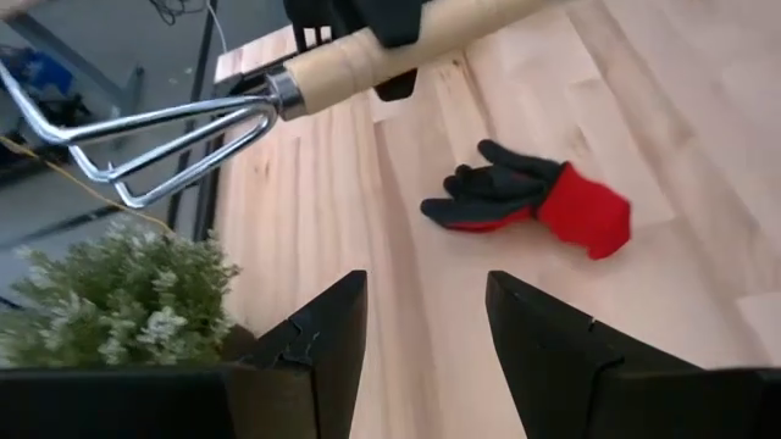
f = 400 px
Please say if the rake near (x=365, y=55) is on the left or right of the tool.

Left, as far as I can tell.

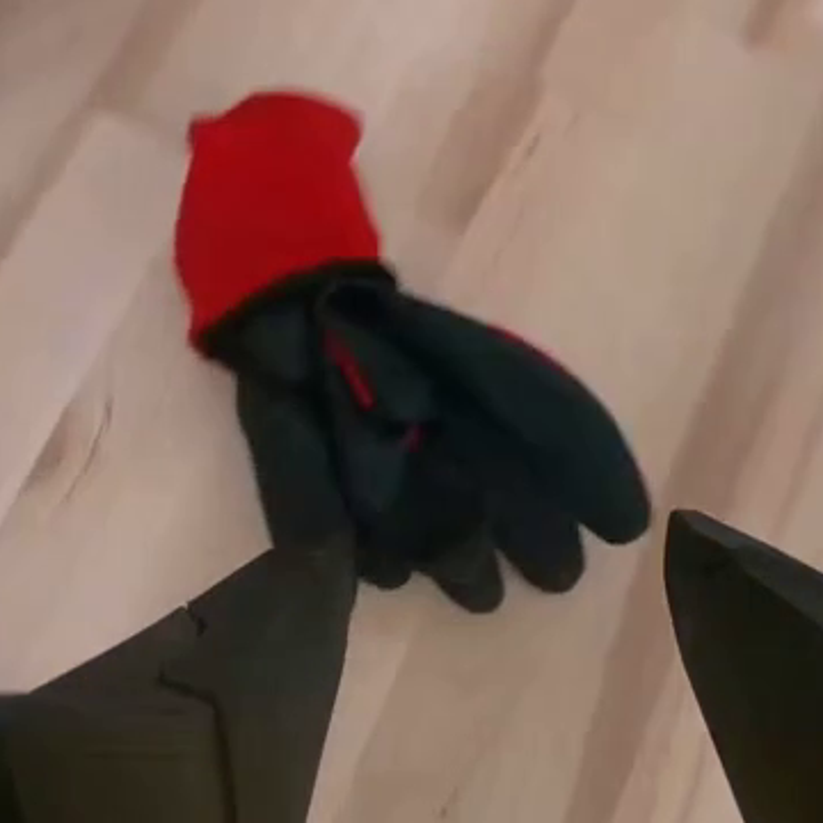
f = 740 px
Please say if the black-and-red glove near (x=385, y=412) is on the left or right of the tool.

Left, as far as I can tell.

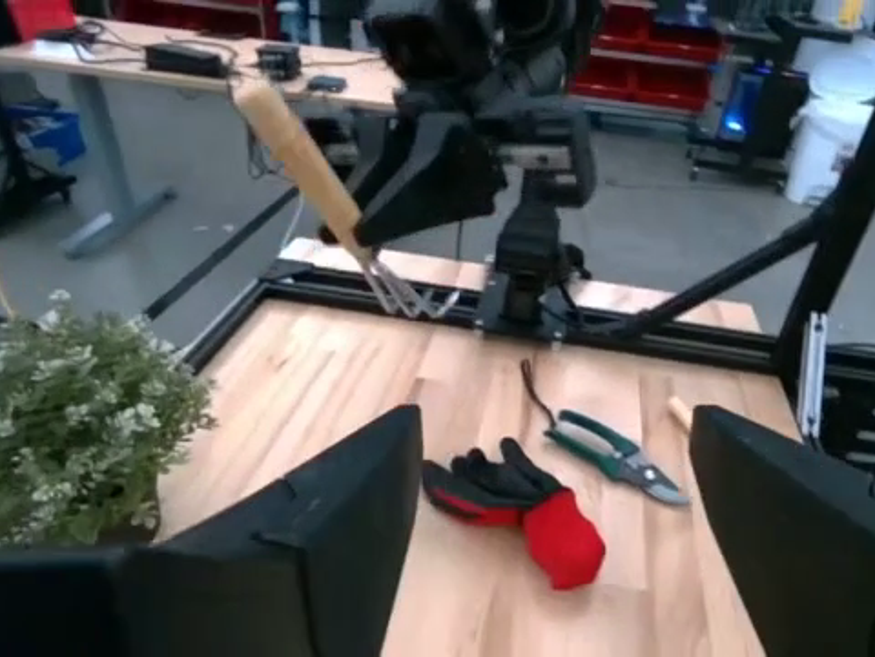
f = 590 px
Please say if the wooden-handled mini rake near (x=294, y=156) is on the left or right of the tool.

Left, as far as I can tell.

